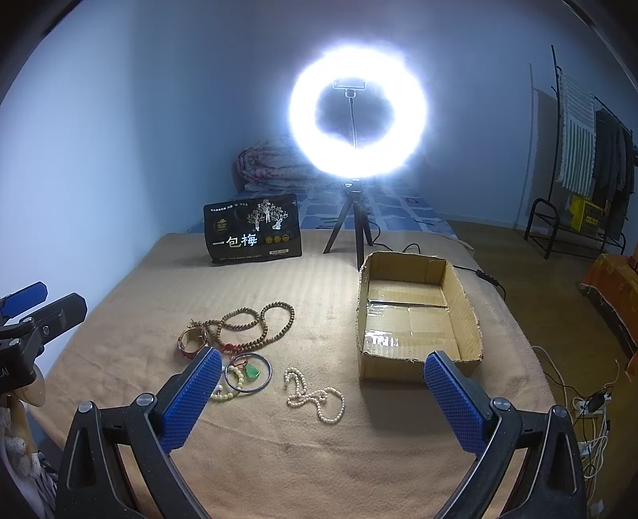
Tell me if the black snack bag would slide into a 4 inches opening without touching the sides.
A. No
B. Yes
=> A.
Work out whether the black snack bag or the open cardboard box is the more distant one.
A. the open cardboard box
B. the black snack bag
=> B.
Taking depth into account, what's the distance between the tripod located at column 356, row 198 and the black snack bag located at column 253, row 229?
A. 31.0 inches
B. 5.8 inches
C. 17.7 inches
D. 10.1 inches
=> D.
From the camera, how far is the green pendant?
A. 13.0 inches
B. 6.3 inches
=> A.
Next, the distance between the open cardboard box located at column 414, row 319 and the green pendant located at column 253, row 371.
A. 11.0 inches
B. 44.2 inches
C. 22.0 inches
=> A.
